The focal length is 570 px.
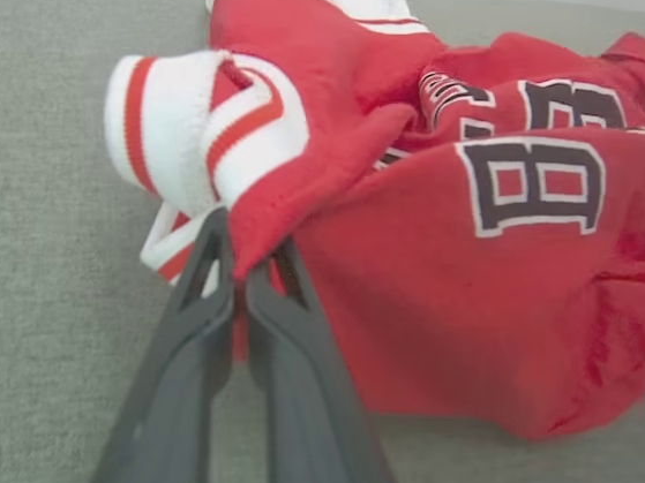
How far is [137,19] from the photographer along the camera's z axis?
287 millimetres

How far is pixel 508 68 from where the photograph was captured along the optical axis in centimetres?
26.1

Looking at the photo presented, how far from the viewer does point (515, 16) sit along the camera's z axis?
463 millimetres

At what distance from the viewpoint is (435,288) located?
5.39 inches

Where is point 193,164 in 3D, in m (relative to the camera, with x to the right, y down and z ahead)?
(-0.026, -0.016, 0.110)

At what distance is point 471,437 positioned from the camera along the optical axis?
0.621 feet

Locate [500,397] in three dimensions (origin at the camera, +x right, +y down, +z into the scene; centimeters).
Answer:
(4.8, 4.3, 16.6)

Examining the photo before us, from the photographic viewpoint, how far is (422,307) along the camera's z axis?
13.7 centimetres

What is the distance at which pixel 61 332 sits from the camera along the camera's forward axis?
16.0 centimetres

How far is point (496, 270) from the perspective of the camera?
148 millimetres

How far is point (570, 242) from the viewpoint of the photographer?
0.540 ft

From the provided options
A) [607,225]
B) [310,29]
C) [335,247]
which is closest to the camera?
[335,247]

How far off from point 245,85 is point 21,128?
0.137 metres

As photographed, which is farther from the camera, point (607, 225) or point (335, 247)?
point (607, 225)

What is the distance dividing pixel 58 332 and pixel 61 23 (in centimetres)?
18.2

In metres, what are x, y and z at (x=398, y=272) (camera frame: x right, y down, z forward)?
(0.016, 0.007, 0.130)

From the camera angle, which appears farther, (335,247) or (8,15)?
(8,15)

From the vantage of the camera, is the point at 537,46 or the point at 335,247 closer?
the point at 335,247

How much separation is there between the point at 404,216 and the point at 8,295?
4.80 inches

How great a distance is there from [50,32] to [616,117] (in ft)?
0.851

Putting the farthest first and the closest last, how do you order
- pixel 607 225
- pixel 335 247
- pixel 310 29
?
pixel 310 29
pixel 607 225
pixel 335 247

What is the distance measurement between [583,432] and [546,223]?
89 mm

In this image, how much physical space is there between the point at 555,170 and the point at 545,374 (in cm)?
6.0
